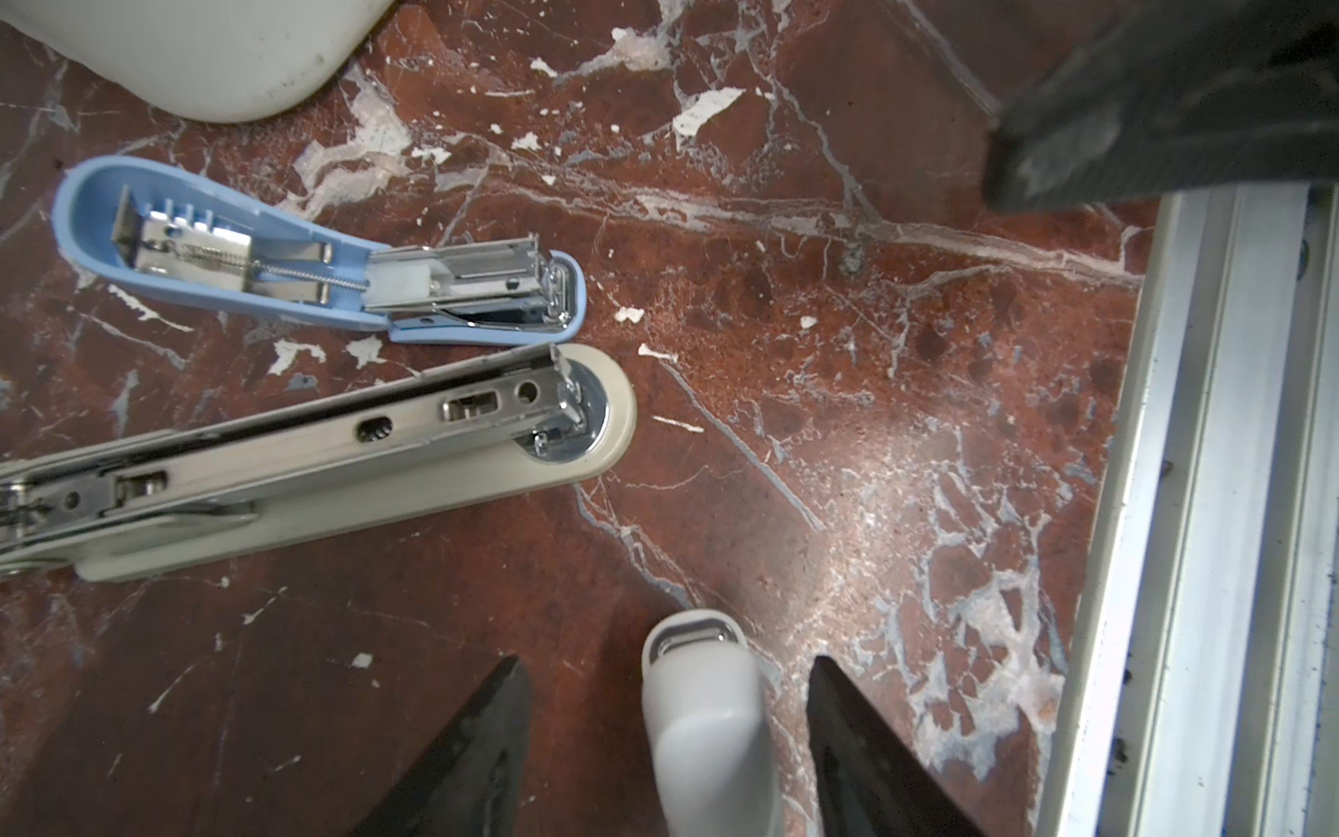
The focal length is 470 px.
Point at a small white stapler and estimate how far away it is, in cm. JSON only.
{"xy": [706, 717], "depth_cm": 8.8}
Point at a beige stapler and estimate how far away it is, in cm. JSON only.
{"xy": [326, 464], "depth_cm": 10.9}
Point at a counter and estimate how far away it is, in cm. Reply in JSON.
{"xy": [869, 434], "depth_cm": 14.0}
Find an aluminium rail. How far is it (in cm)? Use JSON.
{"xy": [1194, 508], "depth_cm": 13.6}
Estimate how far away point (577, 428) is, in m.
0.129
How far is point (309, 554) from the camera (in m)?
0.134
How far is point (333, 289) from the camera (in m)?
0.127
